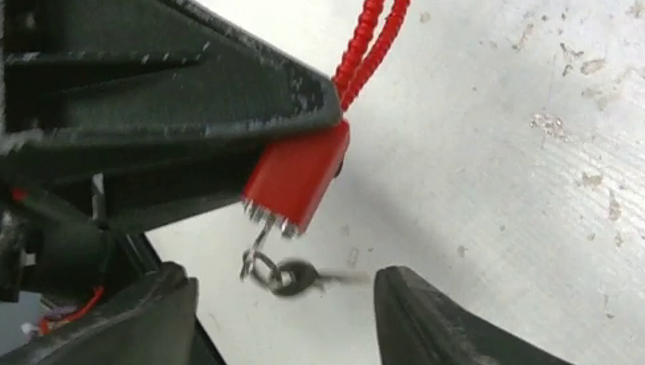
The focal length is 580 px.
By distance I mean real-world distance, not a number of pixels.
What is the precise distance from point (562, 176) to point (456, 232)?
5.6cm

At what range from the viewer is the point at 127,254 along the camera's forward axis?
428mm

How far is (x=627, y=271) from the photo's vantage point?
0.247 metres

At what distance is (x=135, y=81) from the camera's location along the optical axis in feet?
0.478

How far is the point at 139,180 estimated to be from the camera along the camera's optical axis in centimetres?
17.9

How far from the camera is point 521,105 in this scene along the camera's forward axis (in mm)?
294

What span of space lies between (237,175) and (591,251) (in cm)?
16.8

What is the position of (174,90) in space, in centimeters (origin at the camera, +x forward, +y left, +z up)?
(14.5, 3.8, 2.3)

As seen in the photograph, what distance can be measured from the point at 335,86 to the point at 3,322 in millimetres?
493

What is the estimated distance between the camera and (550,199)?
0.898 ft

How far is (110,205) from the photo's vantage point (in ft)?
0.586

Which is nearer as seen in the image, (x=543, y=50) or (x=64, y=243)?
(x=543, y=50)

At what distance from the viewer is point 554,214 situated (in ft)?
0.888

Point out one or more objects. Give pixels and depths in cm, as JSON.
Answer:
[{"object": "small silver key", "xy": [293, 277], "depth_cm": 34.5}, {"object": "red padlock", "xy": [298, 175], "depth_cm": 14.6}]

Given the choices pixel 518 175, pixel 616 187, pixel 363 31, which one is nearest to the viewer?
pixel 363 31

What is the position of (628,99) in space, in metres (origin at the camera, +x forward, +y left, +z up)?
(0.266, -0.137, 0.037)

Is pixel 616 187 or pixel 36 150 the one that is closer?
pixel 36 150

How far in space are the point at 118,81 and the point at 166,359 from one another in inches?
2.82
